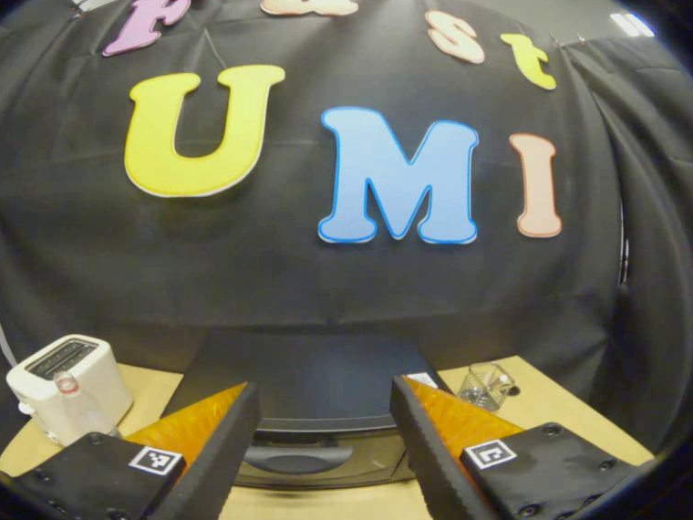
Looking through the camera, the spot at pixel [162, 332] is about 52.8 cm away.
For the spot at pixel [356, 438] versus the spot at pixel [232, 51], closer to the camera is the spot at pixel [356, 438].
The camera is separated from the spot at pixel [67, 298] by 44.8 cm.
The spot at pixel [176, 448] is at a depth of 6.8 cm.
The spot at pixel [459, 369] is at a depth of 67.1 cm.
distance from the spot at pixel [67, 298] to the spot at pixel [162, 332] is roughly 28.0 cm
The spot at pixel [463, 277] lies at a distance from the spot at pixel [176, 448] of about 63.5 cm.
